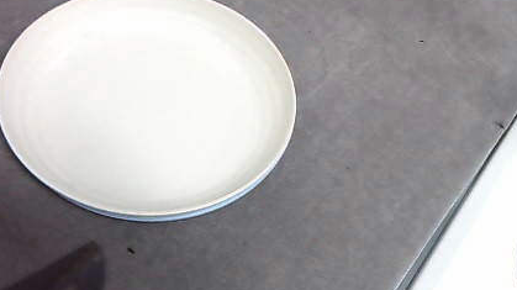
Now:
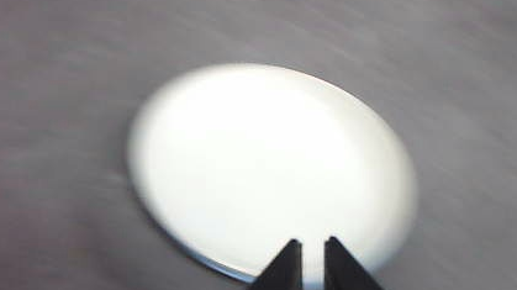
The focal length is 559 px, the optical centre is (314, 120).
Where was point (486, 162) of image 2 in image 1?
[378, 68]
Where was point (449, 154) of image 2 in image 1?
[341, 63]
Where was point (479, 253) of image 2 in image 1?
[369, 158]
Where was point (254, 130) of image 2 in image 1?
[135, 56]
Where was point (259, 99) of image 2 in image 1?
[138, 22]
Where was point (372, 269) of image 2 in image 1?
[264, 186]
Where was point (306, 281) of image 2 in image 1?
[197, 206]
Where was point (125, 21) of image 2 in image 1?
out of view
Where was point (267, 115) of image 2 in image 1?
[147, 39]
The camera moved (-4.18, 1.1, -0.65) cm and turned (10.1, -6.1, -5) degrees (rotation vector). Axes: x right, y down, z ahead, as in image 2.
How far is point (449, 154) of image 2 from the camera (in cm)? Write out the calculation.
Match in image 1: (341, 63)
Lens distortion: small
With the camera's turn undone = (341, 63) rotated by (-10.1, 6.1, 5) degrees = (402, 167)
Parallax in x = 402 - 449 = -47 px
Pixels from centre = 402 - 314 = 88 px
Depth = (focal length × move right - pixels from centre × move ahead) / parallax = (559 × (-4.18) - 88 × (-0.65)) / (-47) = (-2336.62 - (-57.2)) / (-47) = -2279.42 / (-47) = 48.5 cm
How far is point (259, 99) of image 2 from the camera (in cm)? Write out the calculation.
Match in image 1: (138, 22)
Lens distortion: small
With the camera's turn undone = (138, 22) rotated by (-10.1, 6.1, 5) degrees = (208, 111)
Parallax in x = 208 - 259 = -51 px
Pixels from centre = 208 - 314 = -106 px
Depth = (focal length × move right - pixels from centre × move ahead) / parallax = (559 × (-4.18) - (-106) × (-0.65)) / (-51) = (-2336.62 - 68.9) / (-51) = -2405.52 / (-51) = 47.2 cm
